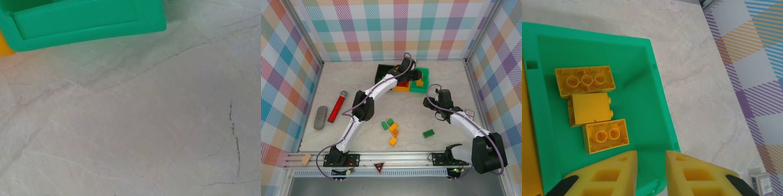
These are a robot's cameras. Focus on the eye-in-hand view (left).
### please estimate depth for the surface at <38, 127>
It's 225 millimeters away.

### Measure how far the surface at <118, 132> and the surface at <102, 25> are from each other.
Just about 73 millimeters.

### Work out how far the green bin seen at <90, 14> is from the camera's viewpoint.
Approximately 183 millimeters.

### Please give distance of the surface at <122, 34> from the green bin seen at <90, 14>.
It comes to 24 millimeters.

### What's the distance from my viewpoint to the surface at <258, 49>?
Around 176 millimeters.

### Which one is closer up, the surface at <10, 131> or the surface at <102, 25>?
The surface at <102, 25> is the nearer one.

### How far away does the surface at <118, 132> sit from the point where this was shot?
197 millimeters or so.

